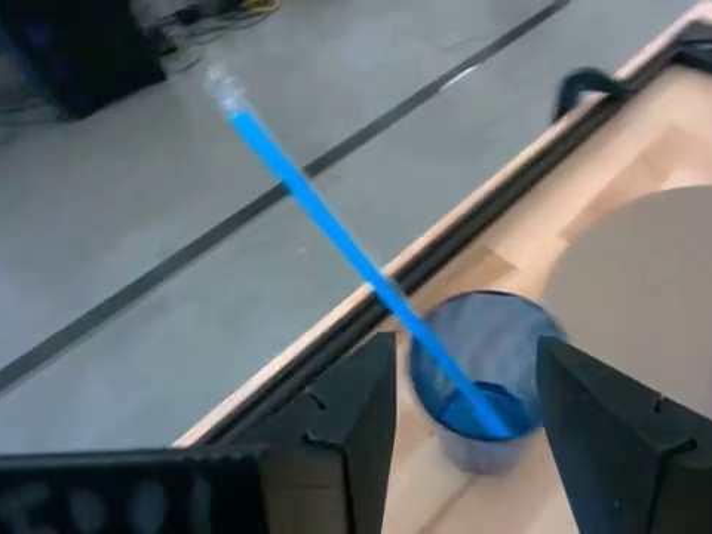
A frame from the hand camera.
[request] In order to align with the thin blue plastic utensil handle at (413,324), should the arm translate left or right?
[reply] Left.
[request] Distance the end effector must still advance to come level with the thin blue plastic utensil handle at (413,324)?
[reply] 139 mm.
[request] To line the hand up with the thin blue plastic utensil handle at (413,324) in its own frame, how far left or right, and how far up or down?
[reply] Left by 19 mm / down by 61 mm.
